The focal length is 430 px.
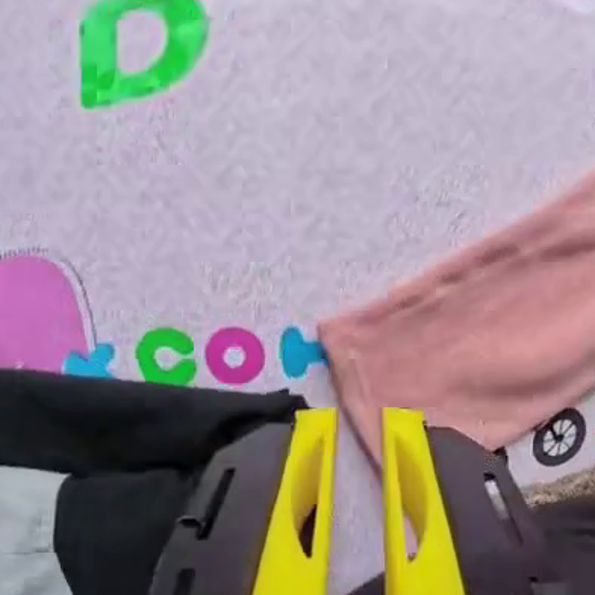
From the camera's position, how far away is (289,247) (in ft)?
0.959

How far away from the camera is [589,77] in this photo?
29.4 cm

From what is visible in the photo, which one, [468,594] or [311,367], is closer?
[468,594]

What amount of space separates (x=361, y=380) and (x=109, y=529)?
0.197m

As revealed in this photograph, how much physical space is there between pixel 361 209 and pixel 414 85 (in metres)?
0.101

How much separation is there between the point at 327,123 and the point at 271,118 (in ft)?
0.122

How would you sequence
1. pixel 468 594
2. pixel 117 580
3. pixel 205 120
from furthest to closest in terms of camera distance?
1. pixel 205 120
2. pixel 117 580
3. pixel 468 594

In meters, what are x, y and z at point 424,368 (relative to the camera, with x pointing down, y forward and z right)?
(0.049, 0.297, 0.092)

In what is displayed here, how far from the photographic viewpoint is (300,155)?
0.288 m

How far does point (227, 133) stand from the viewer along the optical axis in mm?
285

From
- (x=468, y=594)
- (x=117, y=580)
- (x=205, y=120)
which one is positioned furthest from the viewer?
(x=205, y=120)

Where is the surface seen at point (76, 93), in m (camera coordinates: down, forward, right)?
(-0.154, 0.276, -0.157)

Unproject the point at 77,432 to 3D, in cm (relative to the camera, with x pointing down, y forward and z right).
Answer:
(7.8, 24.6, -14.4)

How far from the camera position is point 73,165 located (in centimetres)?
28.1

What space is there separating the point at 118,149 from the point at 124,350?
14.0cm

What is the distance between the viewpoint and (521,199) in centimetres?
29.9

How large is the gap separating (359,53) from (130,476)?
0.322 metres

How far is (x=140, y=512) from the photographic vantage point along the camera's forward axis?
8.98 inches

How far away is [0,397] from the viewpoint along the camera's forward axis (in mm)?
242

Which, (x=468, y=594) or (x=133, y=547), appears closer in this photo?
(x=468, y=594)

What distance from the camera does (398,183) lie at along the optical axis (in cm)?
29.4

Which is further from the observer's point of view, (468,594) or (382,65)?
(382,65)

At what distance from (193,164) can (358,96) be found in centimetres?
12.0
